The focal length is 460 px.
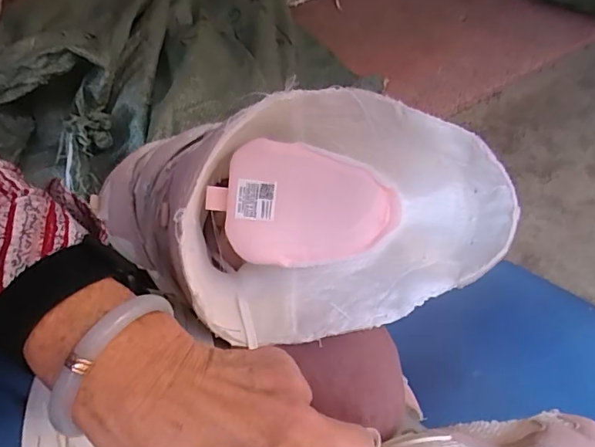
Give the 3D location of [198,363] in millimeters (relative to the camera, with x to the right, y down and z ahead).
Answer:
(-44, 62, 210)

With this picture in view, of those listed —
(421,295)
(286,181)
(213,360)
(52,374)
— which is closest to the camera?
(52,374)

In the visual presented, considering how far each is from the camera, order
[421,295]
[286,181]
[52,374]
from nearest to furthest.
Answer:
1. [52,374]
2. [421,295]
3. [286,181]

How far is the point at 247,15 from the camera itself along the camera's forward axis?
876 millimetres

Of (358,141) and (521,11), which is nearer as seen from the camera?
(358,141)

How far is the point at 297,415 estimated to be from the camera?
0.660 feet

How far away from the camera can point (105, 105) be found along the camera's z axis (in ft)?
2.196

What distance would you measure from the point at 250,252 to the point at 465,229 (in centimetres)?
13.8

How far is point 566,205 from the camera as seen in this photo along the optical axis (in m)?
0.785

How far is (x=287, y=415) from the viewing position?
0.657ft

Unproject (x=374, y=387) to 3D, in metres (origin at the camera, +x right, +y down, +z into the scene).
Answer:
(0.047, 0.099, 0.282)

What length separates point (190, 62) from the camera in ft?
2.202

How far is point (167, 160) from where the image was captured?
0.370m

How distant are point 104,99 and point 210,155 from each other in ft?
1.611

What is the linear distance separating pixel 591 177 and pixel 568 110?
174 millimetres

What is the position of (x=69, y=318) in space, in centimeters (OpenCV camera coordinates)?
(-9.3, 3.9, 19.4)

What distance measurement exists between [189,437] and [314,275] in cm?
14.9

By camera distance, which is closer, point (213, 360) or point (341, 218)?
point (213, 360)

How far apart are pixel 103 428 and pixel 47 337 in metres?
0.043

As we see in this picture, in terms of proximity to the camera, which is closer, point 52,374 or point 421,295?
point 52,374

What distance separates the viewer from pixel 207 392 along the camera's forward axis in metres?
0.200

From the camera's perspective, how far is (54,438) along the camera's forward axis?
0.807ft

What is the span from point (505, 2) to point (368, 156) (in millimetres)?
1066
